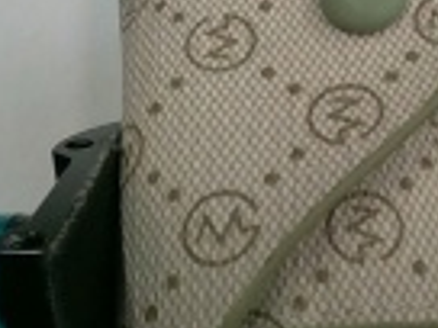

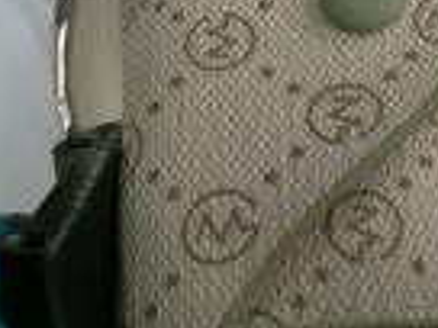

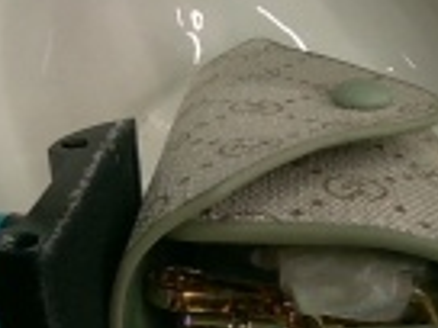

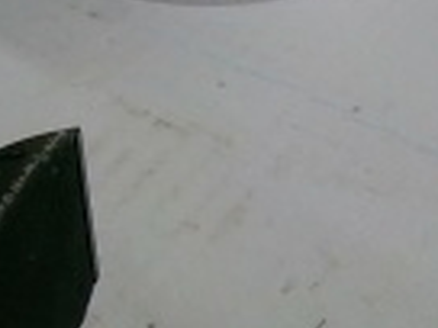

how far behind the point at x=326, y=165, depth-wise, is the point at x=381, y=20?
about 2.2 in
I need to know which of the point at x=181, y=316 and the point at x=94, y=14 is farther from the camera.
the point at x=94, y=14
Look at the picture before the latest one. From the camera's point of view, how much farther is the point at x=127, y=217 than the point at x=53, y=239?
about 0.9 in
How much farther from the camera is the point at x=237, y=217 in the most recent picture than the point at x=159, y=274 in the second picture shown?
4.8 in
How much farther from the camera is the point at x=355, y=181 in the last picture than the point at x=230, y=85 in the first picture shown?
5.0 in
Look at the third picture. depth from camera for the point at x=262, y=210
about 3.3 in
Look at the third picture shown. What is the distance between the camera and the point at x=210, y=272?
about 3.6 in
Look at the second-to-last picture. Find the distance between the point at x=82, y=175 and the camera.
about 3.4 in
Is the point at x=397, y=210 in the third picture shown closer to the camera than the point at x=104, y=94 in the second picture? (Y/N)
Y
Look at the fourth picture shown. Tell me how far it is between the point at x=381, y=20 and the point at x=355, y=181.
about 3.6 in
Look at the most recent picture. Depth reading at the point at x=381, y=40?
about 10.5 in
